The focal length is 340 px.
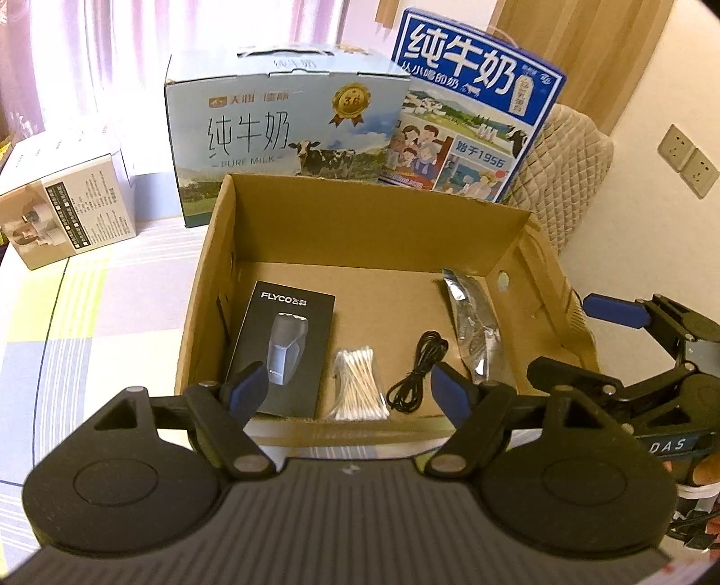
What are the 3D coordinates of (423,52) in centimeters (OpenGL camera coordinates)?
(9.4, 30.2, -35.0)

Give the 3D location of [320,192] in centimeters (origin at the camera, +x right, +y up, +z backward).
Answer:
(-2.9, 8.8, -30.8)

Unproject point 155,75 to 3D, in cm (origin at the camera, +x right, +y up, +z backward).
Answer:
(-72.6, 78.0, -90.4)

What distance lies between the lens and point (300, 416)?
253mm

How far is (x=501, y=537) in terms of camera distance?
3.8 cm

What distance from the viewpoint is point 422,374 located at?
331 millimetres

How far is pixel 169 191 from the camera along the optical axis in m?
0.430

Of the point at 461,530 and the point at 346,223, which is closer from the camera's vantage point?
the point at 461,530

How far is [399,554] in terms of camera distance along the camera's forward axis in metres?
0.038

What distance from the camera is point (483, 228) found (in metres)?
0.360

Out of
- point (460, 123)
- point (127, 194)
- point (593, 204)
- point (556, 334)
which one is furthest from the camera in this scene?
point (593, 204)

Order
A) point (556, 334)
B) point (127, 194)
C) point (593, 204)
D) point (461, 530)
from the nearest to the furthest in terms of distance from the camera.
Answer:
point (461, 530), point (556, 334), point (127, 194), point (593, 204)

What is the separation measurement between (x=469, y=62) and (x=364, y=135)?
0.569ft

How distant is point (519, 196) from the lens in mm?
618

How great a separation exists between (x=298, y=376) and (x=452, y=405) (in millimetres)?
178

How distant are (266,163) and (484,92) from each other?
0.297 metres

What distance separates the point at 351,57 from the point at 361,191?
190mm

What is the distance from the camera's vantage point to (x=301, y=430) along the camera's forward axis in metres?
0.198

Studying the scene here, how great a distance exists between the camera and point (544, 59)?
0.428m

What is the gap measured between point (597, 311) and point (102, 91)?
1.488 m

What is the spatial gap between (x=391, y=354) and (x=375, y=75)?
311 millimetres

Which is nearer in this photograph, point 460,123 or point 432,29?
point 432,29

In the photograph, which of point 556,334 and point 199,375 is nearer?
point 199,375
